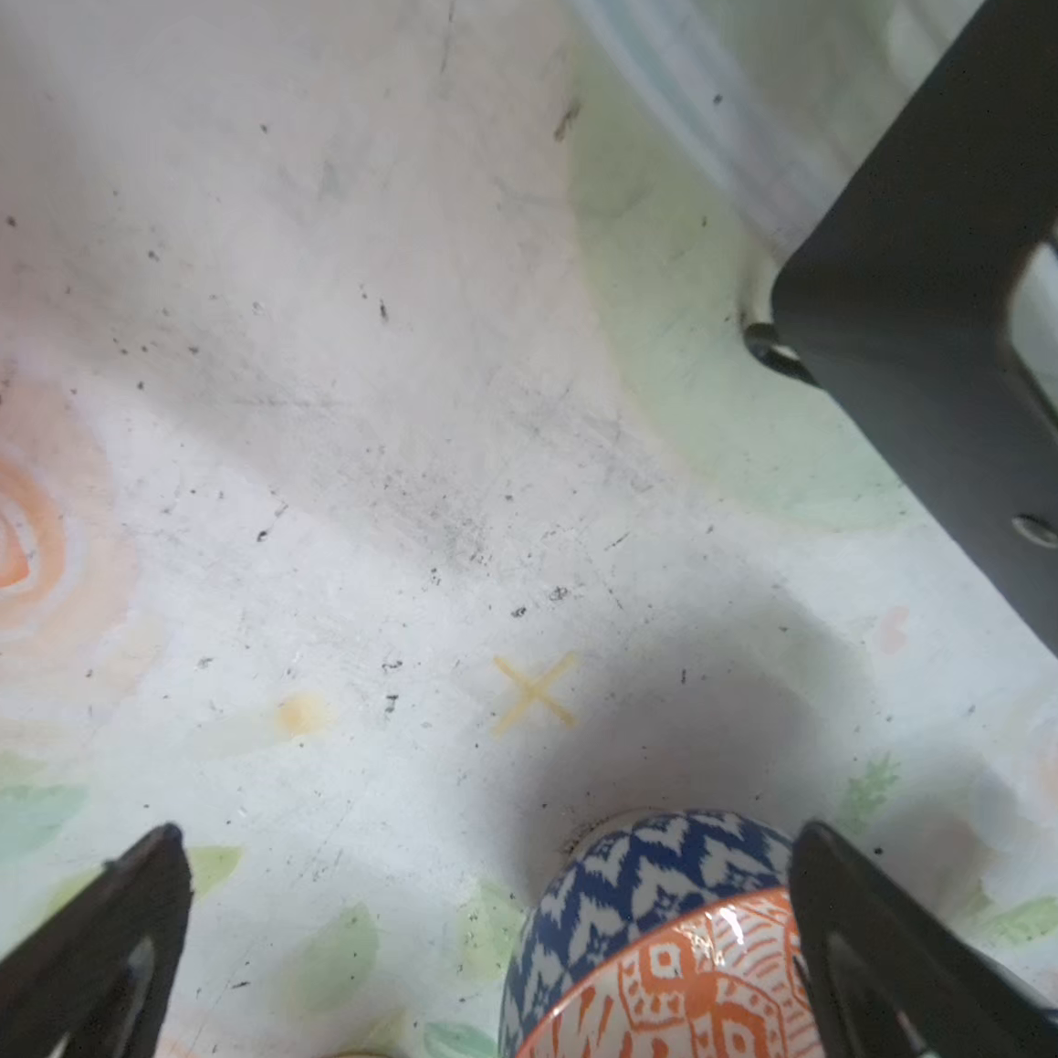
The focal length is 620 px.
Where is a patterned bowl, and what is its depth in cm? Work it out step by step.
Location: (664, 866)
Edges: (504, 984), (768, 827)
Apparent span = √((768 - 504)² + (984 - 827)²) = 307 px
Real span ≈ 7.7 cm
Distance from the camera = focal length · real span / apparent span = 620 · 7.7 / 307 = 15.6 cm
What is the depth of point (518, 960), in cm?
16.0
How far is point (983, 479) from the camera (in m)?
0.12
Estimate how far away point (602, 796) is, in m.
0.19
